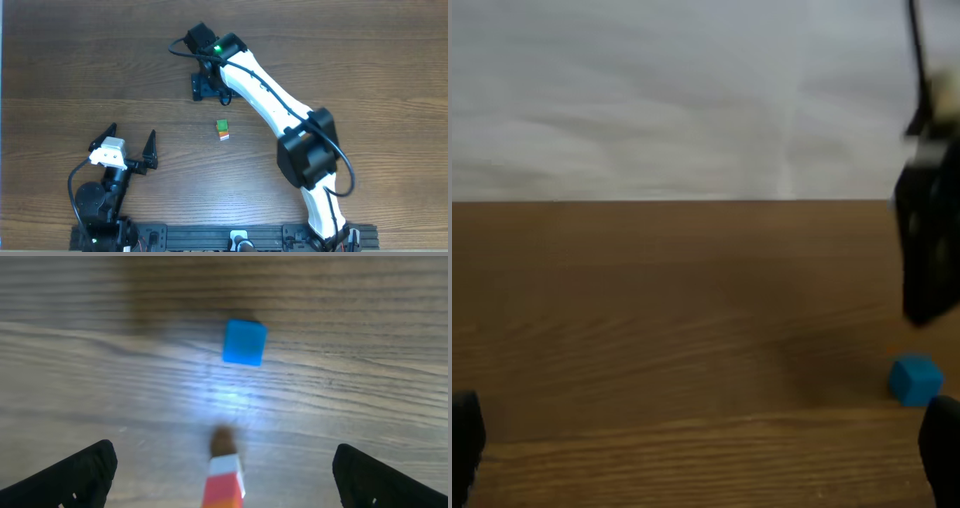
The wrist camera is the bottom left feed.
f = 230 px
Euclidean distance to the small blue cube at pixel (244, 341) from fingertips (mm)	76
